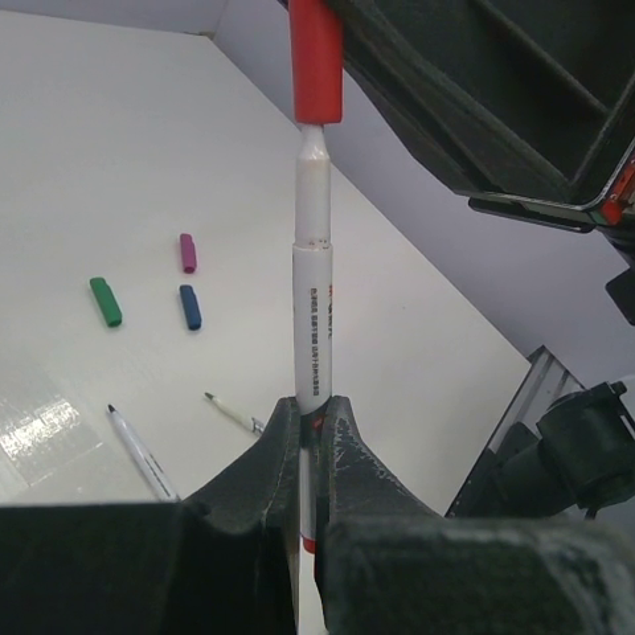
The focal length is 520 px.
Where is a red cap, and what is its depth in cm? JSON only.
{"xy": [316, 27], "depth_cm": 10.4}
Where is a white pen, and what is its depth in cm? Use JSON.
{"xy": [140, 455], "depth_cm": 33.2}
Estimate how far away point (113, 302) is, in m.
0.391
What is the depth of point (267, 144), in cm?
70.0
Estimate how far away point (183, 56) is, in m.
0.732
